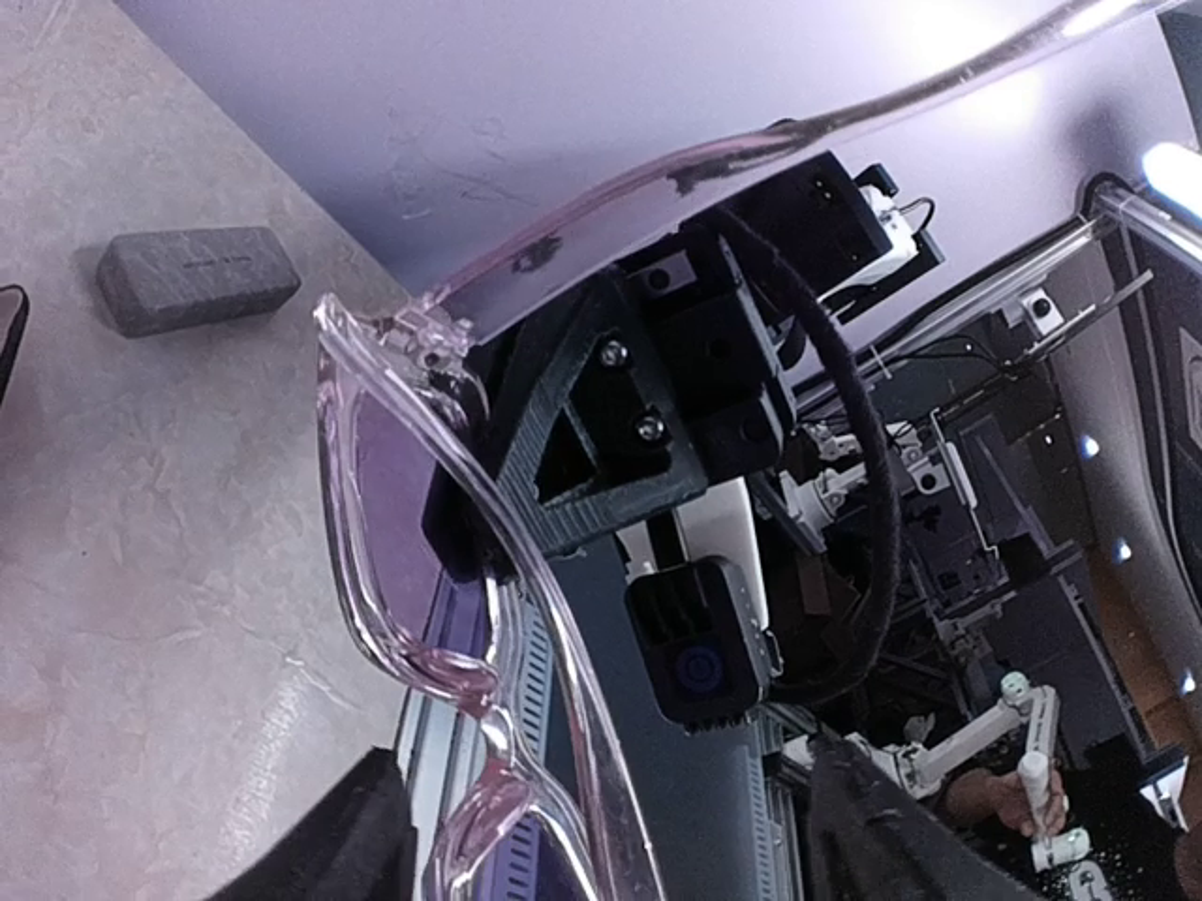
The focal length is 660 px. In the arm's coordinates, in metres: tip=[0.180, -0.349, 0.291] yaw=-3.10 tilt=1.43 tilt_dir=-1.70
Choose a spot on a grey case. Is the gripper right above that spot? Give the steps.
Grey case: at (164, 280)
Spot straight below the gripper: (137, 877)
Offset right in the image ≈ -0.157 m (measured parallel to the ground, though from here the point appears right of the landing spot)
Offset up in the image ≈ 0.314 m
Image right, in the arm's axes = (cos(yaw), sin(yaw)) = (cos(-3.10), sin(-3.10)) = (-0.999, -0.042)
Image up, in the arm's axes = (-sin(yaw), cos(yaw)) = (0.042, -0.999)
Move = offset right × image right + offset up × image up = -0.157 × (-0.999, -0.042) + 0.314 × (0.042, -0.999) = (0.170, -0.307) m
Goal = tip + move = (0.180, -0.349) + (0.170, -0.307) = (0.350, -0.656) m
Distance to move = √(0.170² + (-0.307)²) = 0.351 m
Lined up (within 0.02 m)? 0.351 ≥ 0.02, so no
